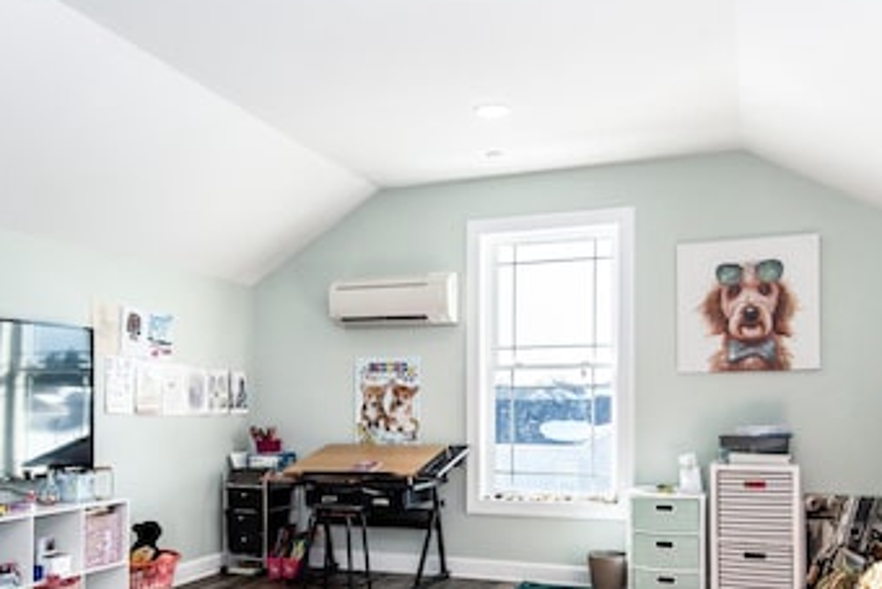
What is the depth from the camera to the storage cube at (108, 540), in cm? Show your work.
Opposite edges: (106, 507), (106, 566)
Physical size across the view ≈ 30.9 cm
Size in pixels = 566 - 507 = 59 px
Focal length ≈ 900 px
Distance from the camera = focal length × physical size / size in pixels = 900 × 30.9 / 59 = 471.4 cm
